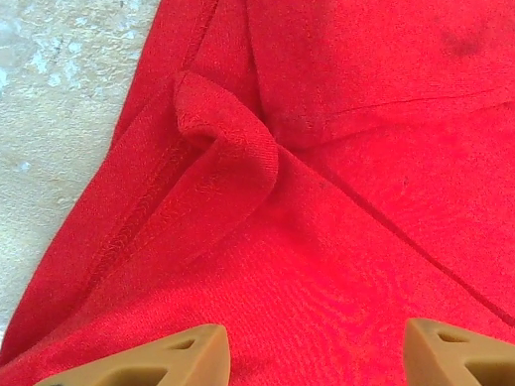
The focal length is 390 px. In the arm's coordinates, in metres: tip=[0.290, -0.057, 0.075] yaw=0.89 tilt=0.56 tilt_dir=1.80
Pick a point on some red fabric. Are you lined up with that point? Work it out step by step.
Red fabric: pixel (393, 159)
Where the gripper would land: (261, 286)
Gap right in the image ≈ 0.056 m
Gap up in the image ≈ 0.048 m
Image right, in the arm's axes = (cos(yaw), sin(yaw)) = (cos(0.89), sin(0.89)) = (0.629, 0.777)
Image up, in the arm's axes = (-sin(yaw), cos(yaw)) = (-0.777, 0.629)
Move = gap right * image right + gap up * image up = 0.056 * (0.629, 0.777) + 0.048 * (-0.777, 0.629) = (-0.002, 0.074) m
Goal = tip + move = (0.290, -0.057) + (-0.002, 0.074) = (0.288, 0.017) m
Length of the move = sqrt((-0.002)^2 + 0.074^2) = 0.074 m
Lined up (within 0.02 m)? 0.074 >= 0.02, so no
